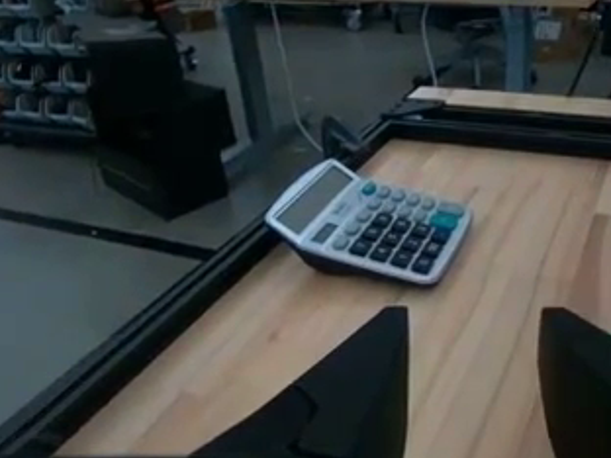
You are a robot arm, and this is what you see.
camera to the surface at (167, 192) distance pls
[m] About 2.40 metres.
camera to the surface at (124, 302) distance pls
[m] About 2.06 metres.
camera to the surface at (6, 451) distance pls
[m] About 0.38 metres.
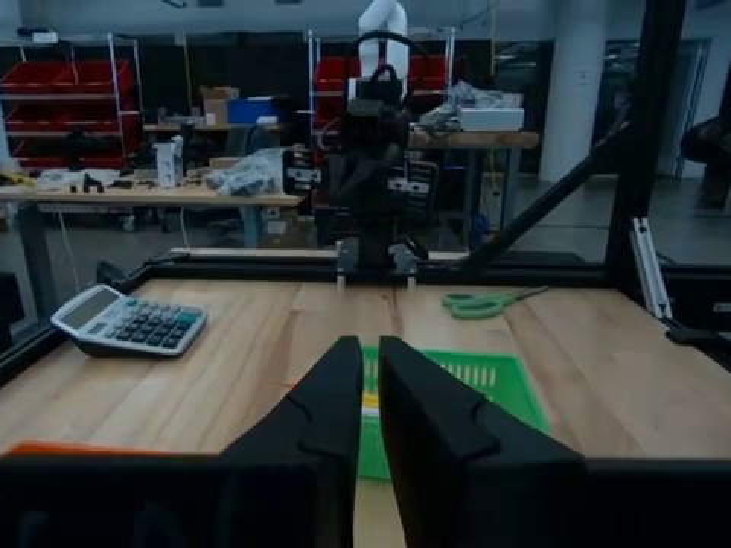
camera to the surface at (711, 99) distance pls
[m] About 4.96 metres.
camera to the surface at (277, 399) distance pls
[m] About 0.45 metres.
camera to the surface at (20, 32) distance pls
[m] About 4.39 metres.
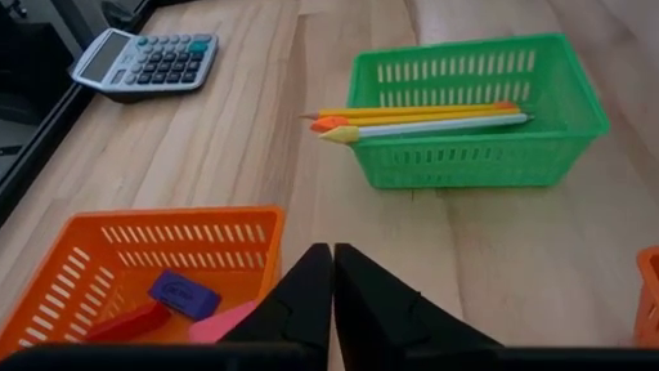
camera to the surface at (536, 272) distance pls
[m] About 0.25 metres.
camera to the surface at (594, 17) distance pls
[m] About 0.42 metres.
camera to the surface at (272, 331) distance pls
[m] About 0.06 metres.
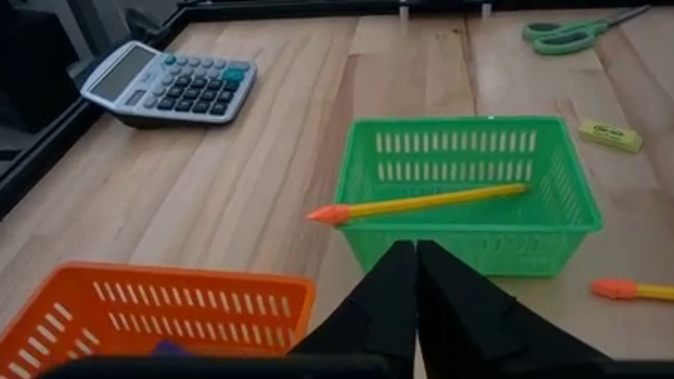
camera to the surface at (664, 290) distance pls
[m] About 0.27 metres.
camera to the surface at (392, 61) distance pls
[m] About 0.54 metres.
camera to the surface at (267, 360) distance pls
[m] About 0.04 metres.
